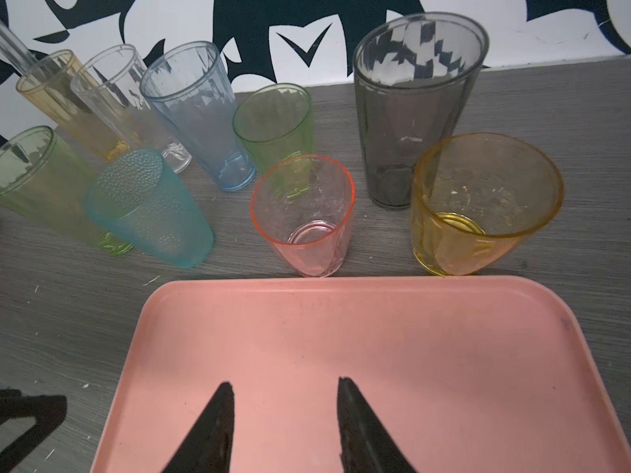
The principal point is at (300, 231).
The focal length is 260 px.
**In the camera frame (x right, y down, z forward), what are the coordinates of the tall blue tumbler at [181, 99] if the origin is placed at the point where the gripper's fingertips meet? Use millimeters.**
[-95, -168, 144]

